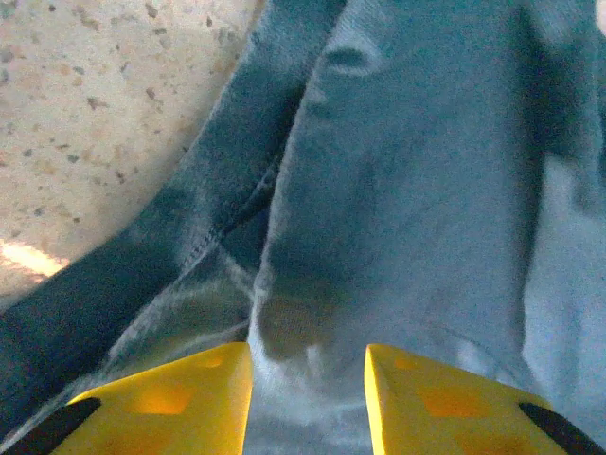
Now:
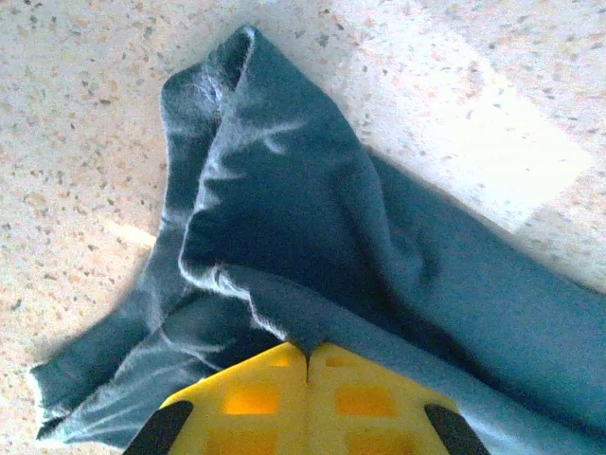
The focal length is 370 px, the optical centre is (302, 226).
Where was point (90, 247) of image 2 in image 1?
[91, 103]
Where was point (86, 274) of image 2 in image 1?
[72, 160]
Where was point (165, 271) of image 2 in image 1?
[231, 149]
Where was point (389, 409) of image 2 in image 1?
on the gripper
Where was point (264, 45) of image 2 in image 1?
out of view
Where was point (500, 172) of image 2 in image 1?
out of view
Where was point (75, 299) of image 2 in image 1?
[38, 211]
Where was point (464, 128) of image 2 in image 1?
out of view
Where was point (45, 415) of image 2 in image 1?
out of view
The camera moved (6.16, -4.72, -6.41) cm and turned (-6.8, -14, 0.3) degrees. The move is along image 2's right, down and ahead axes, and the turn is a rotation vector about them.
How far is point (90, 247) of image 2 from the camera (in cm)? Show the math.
In image 1: (91, 103)
Lens distortion: small
With the camera's turn undone = (91, 103) rotated by (6.8, 14, -0.3) degrees = (191, 68)
Disparity in y = 68 - 247 = -179 px
Pixels from centre = 68 - 226 = -158 px
Depth = (focal length · move down - pixels from centre · move ahead) / disparity = (370 · (-4.72) - (-158) · (-6.41)) / (-179) = (-1746.4 - 1012.78) / (-179) = -2759.18 / (-179) = 15.4 cm
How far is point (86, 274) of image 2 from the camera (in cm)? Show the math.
In image 1: (72, 160)
Lens distortion: small
With the camera's turn undone = (72, 160) rotated by (6.8, 14, -0.3) degrees = (178, 124)
Disparity in y = 124 - 274 = -150 px
Pixels from centre = 124 - 226 = -102 px
Depth = (focal length · move down - pixels from centre · move ahead) / disparity = (370 · (-4.72) - (-102) · (-6.41)) / (-150) = (-1746.4 - 653.82) / (-150) = -2400.22 / (-150) = 16.0 cm
